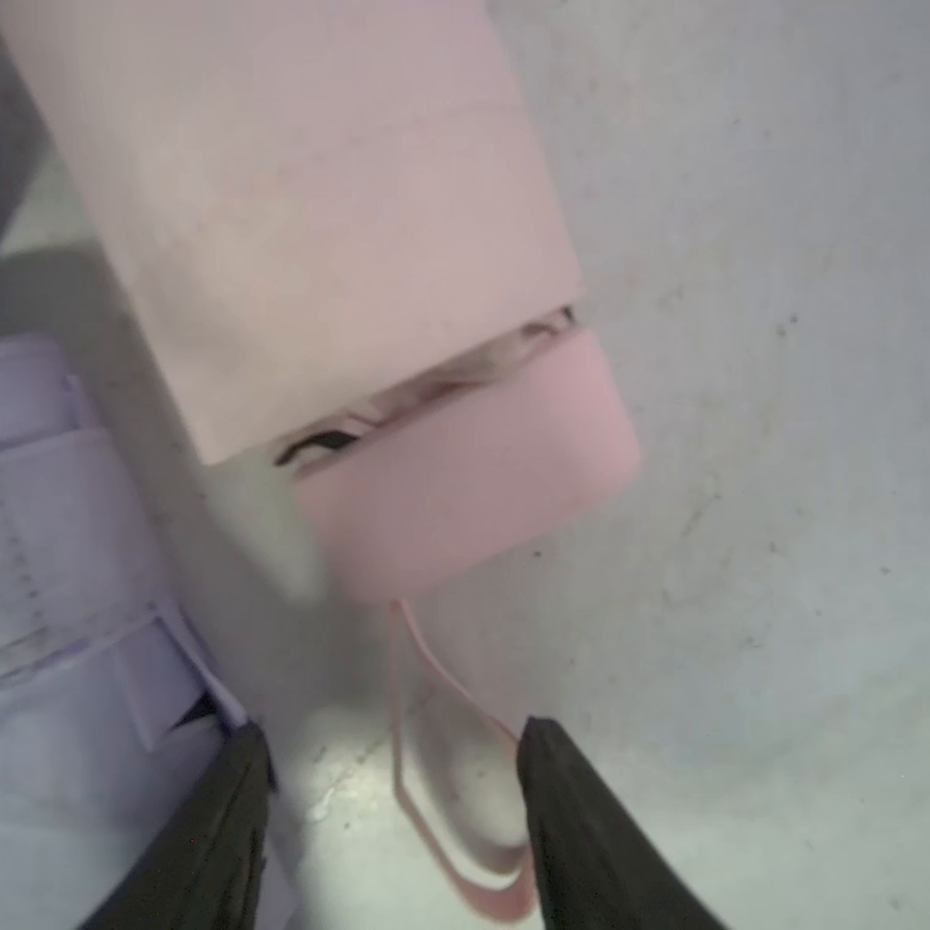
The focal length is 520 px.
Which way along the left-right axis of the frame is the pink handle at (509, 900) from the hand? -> Right
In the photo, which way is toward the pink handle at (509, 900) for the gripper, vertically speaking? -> Down
